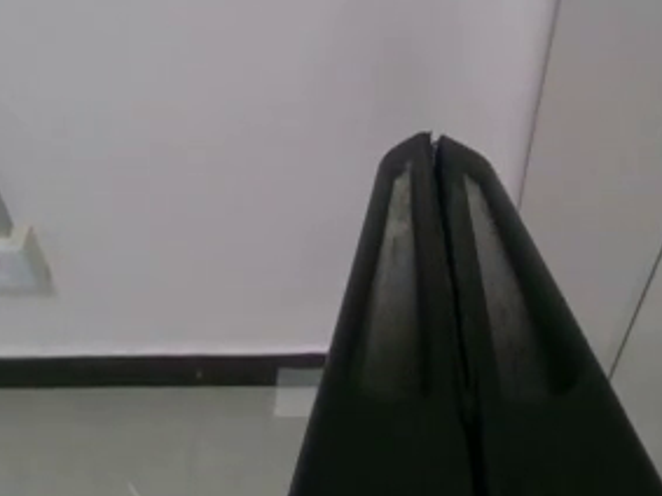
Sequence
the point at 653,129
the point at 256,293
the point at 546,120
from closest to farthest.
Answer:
1. the point at 653,129
2. the point at 546,120
3. the point at 256,293

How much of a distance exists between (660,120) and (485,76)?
0.312 metres

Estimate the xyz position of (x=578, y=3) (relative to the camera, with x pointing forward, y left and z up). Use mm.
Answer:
(636, -213, 211)

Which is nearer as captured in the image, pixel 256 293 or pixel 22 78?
pixel 22 78

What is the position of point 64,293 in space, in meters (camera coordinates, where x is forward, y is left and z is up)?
(1.056, 0.361, -0.059)

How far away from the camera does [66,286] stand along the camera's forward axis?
3.422 feet

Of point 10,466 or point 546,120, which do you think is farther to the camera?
point 10,466

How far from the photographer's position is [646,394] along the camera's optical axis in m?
0.640

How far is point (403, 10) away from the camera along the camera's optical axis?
0.720m

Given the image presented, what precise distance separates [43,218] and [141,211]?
0.400 feet

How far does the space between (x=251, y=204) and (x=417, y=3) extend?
1.081 ft

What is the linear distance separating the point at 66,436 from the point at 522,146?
783 mm

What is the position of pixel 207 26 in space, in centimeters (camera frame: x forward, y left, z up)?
(74.1, 12.3, 21.7)

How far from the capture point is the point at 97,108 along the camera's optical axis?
818mm

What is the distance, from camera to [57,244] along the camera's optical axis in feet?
3.208

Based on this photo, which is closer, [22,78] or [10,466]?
[22,78]

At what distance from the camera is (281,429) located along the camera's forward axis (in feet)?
3.777

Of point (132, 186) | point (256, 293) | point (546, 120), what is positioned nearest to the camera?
point (546, 120)

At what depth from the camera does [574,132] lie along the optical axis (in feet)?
2.201

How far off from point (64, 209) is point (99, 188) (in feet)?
0.194

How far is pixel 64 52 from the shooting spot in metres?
0.766

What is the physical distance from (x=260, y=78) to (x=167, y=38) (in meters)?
0.101

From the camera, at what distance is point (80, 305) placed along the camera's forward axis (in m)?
1.074
